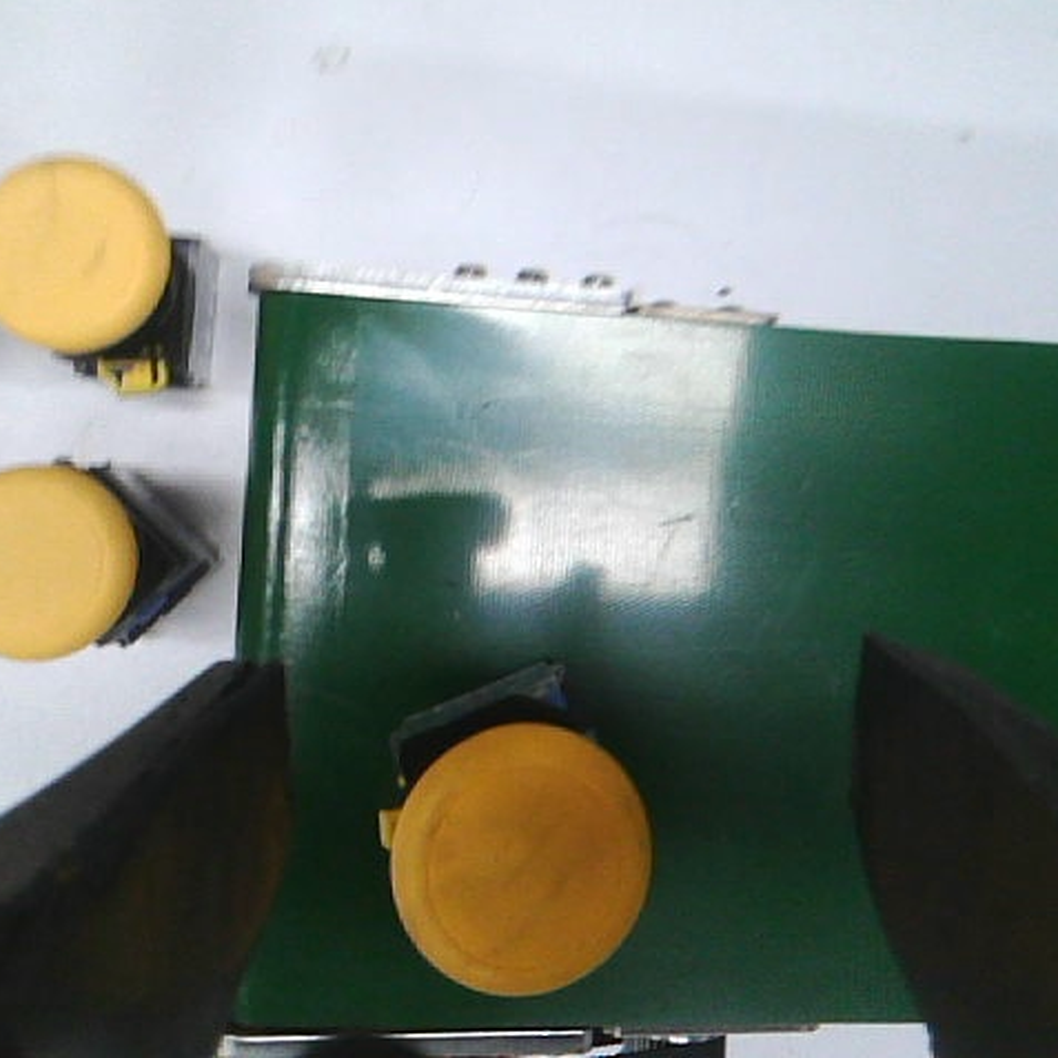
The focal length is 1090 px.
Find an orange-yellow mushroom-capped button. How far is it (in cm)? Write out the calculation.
Position in the image: (67, 247)
Edge pixels: (26, 338), (112, 168)
Apparent size = √((112 - 26)² + (338 - 168)²) = 191 px
True size ≈ 3.8 cm
Distance = focal length × true size / apparent size = 1090 × 3.8 / 191 = 21.7 cm
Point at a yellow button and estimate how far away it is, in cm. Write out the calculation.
Position in the image: (520, 848)
Edge pixels: (391, 859), (650, 859)
Apparent size = 650 - 391 = 259 px
True size ≈ 4.0 cm
Distance = focal length × true size / apparent size = 1090 × 4.0 / 259 = 16.8 cm
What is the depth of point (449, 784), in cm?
16.6
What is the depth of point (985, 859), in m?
0.089
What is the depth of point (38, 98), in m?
0.289
